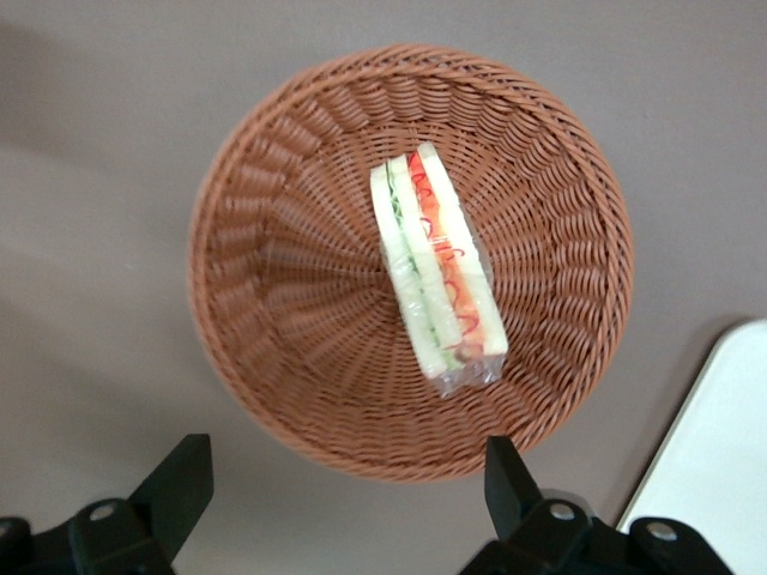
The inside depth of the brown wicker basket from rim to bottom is 47 millimetres.
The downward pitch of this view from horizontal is 77°.
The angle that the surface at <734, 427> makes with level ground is 2°.
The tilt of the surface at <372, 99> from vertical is 29°.
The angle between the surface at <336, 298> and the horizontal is 3°.
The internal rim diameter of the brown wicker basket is 274 millimetres.
